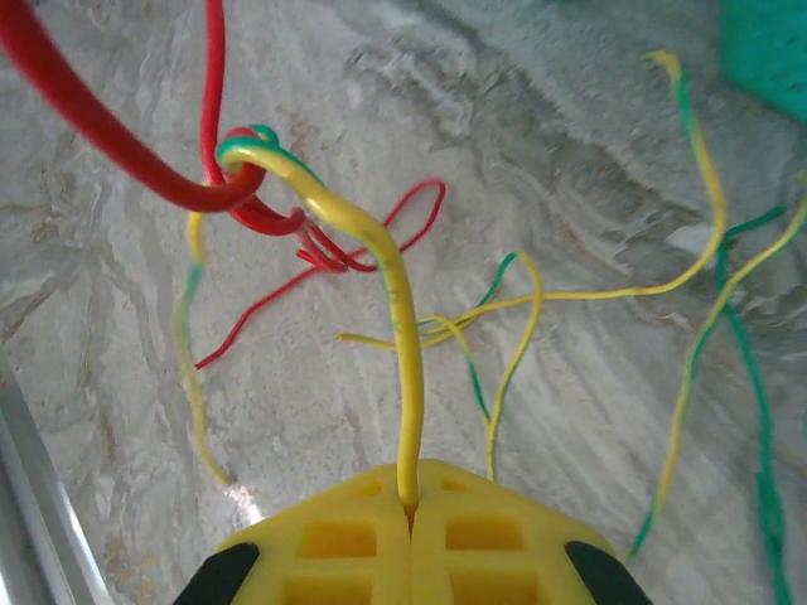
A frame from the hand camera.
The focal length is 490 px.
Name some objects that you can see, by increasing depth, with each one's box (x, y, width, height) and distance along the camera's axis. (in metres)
- teal plastic container: [721, 0, 86, 122]; 0.196 m
- metal rail: [0, 347, 113, 258]; 0.228 m

